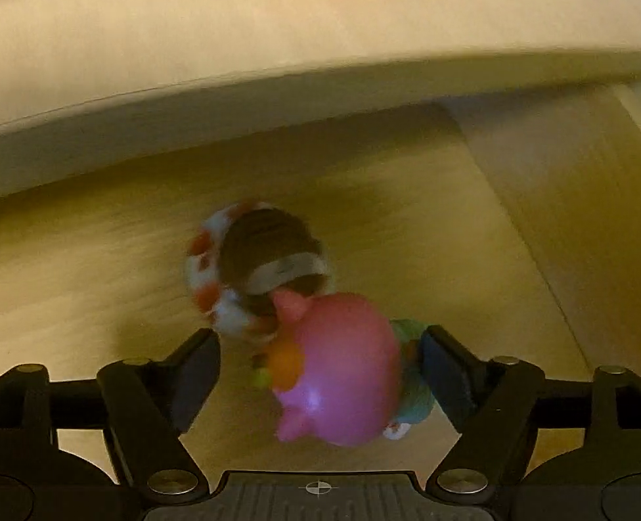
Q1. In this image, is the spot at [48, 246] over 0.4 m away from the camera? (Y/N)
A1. N

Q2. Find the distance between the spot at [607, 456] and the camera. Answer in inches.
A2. 2.5 in

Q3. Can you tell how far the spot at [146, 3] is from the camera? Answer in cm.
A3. 7.2 cm

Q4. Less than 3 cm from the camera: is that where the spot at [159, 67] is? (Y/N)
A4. N

